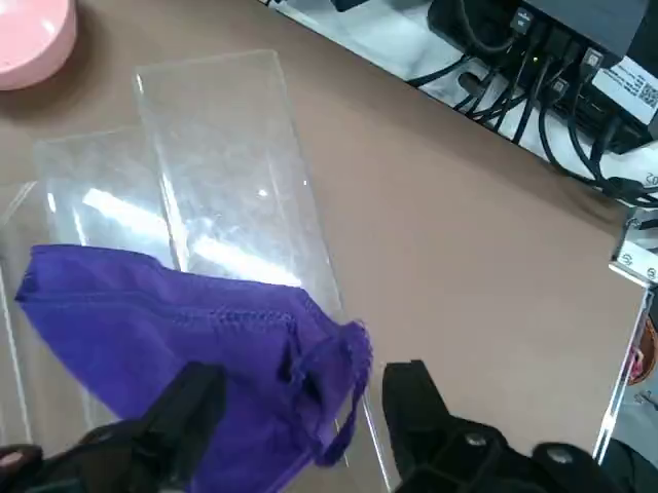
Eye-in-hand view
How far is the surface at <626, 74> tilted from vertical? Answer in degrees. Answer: 85
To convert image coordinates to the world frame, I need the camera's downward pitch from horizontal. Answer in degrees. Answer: 78
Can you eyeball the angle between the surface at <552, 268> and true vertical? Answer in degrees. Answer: 90
